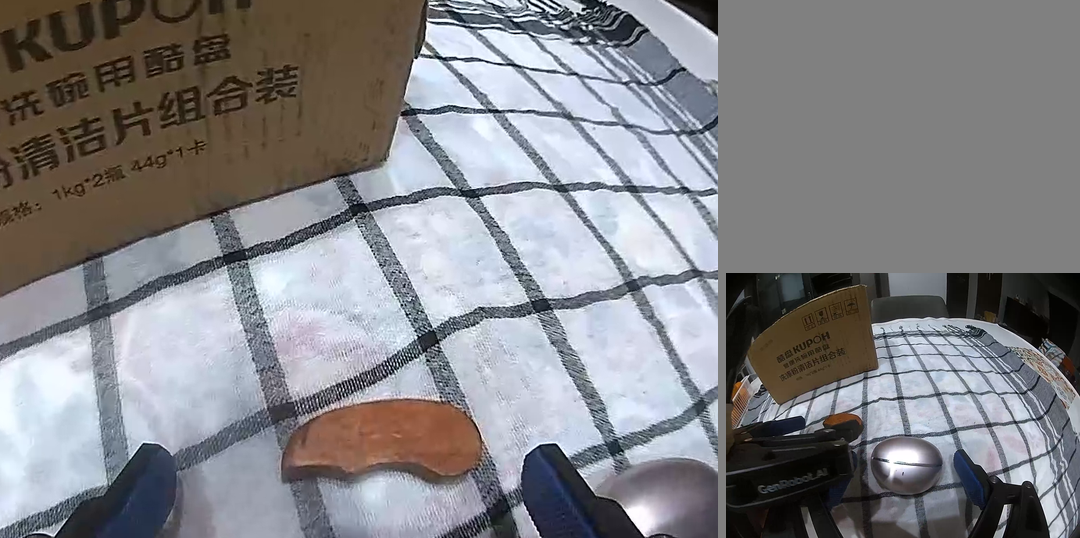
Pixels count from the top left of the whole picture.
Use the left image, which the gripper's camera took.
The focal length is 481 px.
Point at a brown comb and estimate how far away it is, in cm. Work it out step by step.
Location: (383, 439)
Edge pixels: (288, 439), (483, 440)
Size in pixels = √((483 − 288)² + (440 − 439)²) = 195 px
Actual size ≈ 5.4 cm
Depth = focal length × actual size / size in pixels = 481 × 5.4 / 195 = 13.3 cm
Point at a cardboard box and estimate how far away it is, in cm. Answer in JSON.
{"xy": [81, 62], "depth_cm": 9.4}
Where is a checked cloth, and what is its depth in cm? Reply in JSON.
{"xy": [589, 274], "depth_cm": 17.9}
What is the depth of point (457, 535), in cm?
12.4
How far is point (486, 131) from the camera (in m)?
0.221
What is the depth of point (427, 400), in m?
0.134
